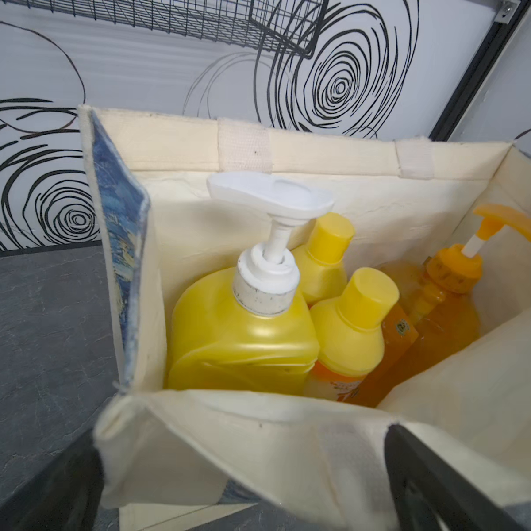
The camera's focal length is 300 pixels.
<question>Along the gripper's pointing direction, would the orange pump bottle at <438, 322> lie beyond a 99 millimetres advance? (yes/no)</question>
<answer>yes</answer>
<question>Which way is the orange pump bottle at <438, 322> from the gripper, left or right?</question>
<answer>right</answer>
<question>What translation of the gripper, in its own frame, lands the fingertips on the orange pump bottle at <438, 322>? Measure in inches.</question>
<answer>Move 6.5 inches right, 2.5 inches down and 5.6 inches forward.</answer>
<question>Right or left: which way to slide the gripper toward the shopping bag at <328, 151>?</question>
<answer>Pretty sure it's right.</answer>
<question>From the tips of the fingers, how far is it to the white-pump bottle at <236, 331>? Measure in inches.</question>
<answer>Distance is 2.7 inches.</answer>
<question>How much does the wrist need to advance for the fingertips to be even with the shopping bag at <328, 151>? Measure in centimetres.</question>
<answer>I'd say 18.1 centimetres.</answer>
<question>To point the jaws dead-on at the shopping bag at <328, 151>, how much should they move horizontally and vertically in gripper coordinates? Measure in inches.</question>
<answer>Aligning the claw with the shopping bag at <328, 151> in the gripper's own frame takes 2.6 inches right and 2.3 inches up.</answer>
